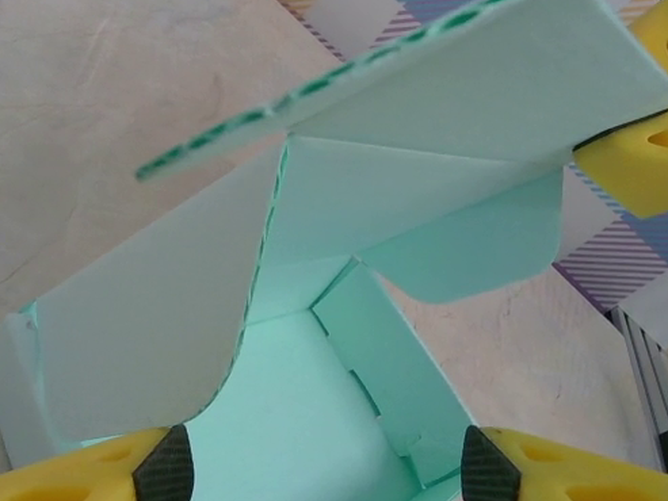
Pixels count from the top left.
In the actual world, point (435, 489) is how far from point (405, 274)?
A) 0.091 m
B) 0.145 m
C) 0.057 m
D) 0.230 m
A

Distance of point (96, 96) from the lens?
A) 0.275 m
B) 0.558 m
A

What distance separates point (226, 52) from point (586, 268)?
A) 0.333 m
B) 0.748 m
C) 0.499 m
C

